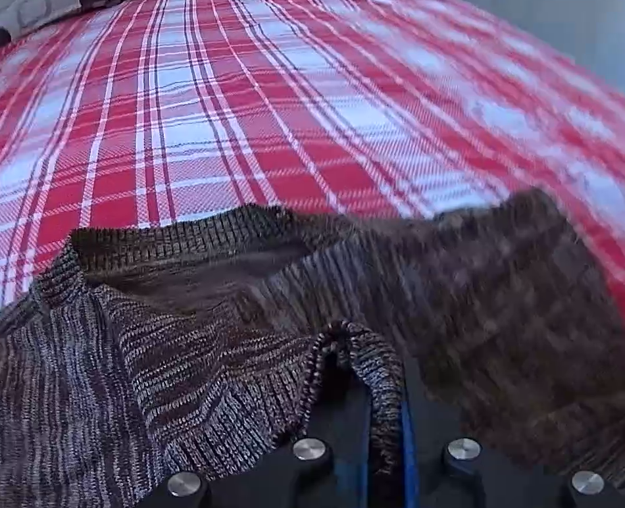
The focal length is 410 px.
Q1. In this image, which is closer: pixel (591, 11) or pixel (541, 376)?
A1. pixel (541, 376)

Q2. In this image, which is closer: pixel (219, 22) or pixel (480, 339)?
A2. pixel (480, 339)

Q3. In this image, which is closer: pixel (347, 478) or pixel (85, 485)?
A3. pixel (347, 478)

